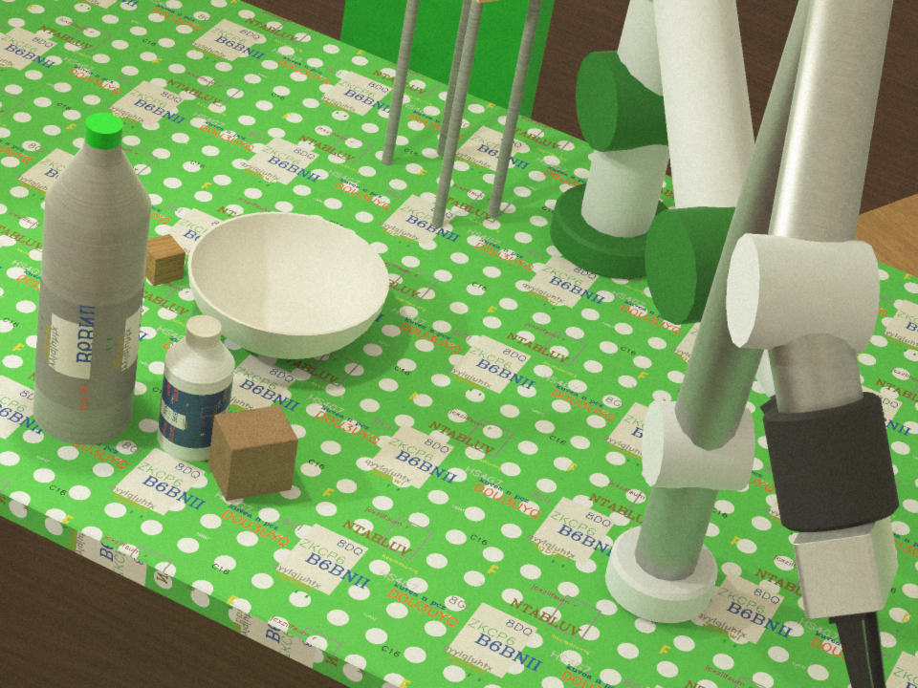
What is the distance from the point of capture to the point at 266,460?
2.103 metres

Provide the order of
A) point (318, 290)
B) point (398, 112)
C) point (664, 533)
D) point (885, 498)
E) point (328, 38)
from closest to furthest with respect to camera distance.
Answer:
point (885, 498) → point (664, 533) → point (318, 290) → point (398, 112) → point (328, 38)

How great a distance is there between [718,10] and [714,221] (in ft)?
0.810

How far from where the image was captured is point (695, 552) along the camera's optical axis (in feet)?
6.768

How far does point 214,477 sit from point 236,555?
0.097 m

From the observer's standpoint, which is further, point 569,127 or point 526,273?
point 569,127

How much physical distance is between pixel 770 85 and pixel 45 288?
263.5 centimetres

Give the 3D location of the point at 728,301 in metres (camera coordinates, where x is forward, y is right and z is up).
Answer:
(1.547, 0.170, 0.027)

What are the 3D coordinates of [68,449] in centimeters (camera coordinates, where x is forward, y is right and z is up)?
(213.7, -34.2, -9.2)

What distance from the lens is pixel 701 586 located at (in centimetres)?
207.3

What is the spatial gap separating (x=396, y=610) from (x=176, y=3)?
3.144ft

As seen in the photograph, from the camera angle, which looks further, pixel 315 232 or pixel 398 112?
pixel 398 112

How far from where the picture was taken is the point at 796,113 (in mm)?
1573

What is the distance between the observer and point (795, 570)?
2.159 metres

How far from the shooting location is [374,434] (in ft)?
7.270

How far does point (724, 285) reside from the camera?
1.876 meters

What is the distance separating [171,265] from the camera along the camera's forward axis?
2331 mm
